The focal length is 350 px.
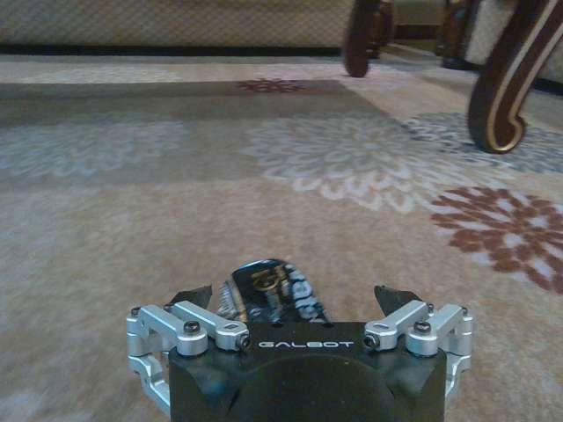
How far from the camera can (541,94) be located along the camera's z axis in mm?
1039

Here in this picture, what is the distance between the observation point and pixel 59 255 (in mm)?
344

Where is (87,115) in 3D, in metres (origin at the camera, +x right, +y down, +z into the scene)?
(-0.408, -0.209, 0.743)

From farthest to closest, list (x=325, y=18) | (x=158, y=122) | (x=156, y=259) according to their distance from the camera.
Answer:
(x=325, y=18) > (x=158, y=122) > (x=156, y=259)

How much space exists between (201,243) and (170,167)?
207mm

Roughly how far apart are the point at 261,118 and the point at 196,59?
0.863m

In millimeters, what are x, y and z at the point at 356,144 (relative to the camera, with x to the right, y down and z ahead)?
(148, -124, 630)

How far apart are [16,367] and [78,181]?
0.299 meters

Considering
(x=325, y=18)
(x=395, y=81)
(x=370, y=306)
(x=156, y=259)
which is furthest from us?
(x=325, y=18)

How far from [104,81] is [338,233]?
97.0 cm

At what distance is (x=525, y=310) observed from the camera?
29.6 centimetres

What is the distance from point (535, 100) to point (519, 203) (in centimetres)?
72.3

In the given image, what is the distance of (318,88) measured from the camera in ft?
3.366

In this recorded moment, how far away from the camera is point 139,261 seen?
33.9cm

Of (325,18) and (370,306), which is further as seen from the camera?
(325,18)

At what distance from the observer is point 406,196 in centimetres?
46.8

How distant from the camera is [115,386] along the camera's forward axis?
0.230 metres

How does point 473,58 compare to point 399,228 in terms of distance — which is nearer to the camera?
point 399,228

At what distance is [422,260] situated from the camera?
352 millimetres

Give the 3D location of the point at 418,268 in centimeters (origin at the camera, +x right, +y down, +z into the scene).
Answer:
(14.1, 5.6, 34.1)

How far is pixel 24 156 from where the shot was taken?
0.550 metres

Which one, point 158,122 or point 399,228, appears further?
point 158,122

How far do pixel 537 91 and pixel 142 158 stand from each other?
1.185m
